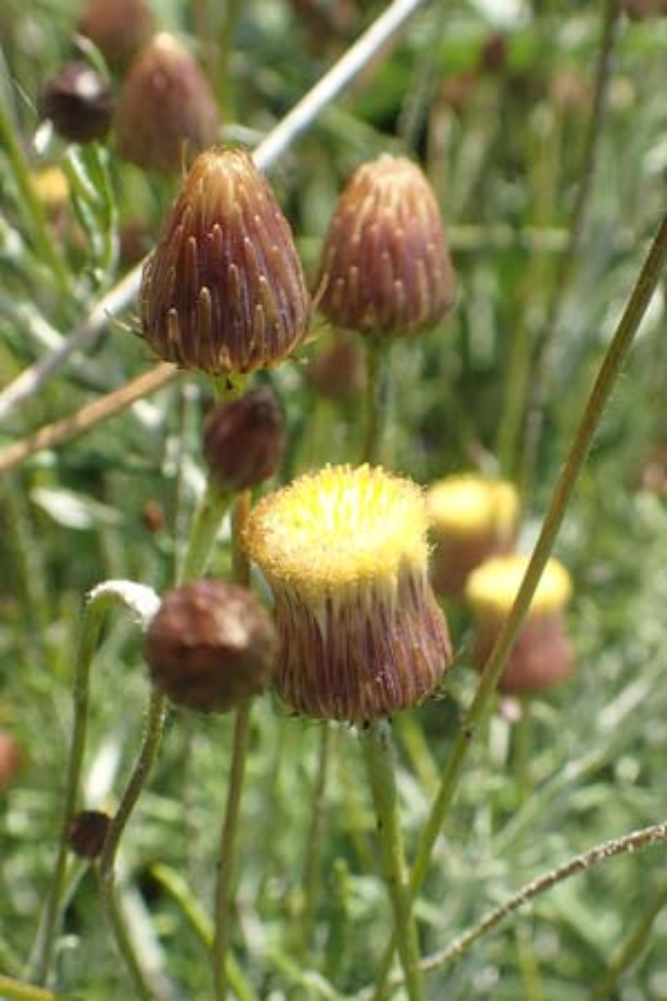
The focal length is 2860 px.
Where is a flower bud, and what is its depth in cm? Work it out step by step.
Position in the image: (350, 592)
Endpoints: (327, 468), (374, 717)
Size in pixels = sqrt((374 - 327)^2 + (717 - 468)^2) = 253 px
Actual size: about 1.2 cm
Depth = focal length * actual size / size in pixels = 2860 * 1.2 / 253 = 13.6 cm
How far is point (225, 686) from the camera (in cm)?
12.1
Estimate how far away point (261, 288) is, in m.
0.136
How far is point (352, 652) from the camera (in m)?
0.135
